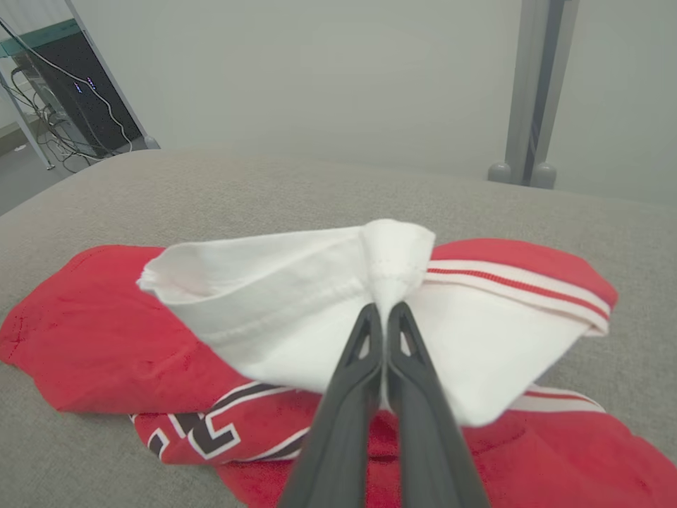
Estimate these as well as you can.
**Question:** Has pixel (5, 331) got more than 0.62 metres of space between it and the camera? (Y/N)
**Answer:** N

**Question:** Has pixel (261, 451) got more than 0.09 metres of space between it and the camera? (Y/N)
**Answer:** Y

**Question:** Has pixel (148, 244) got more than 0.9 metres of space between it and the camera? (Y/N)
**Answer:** N

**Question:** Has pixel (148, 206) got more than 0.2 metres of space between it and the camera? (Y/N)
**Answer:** Y

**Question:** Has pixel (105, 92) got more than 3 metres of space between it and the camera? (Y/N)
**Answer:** N

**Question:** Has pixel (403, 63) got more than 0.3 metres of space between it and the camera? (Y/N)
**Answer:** Y

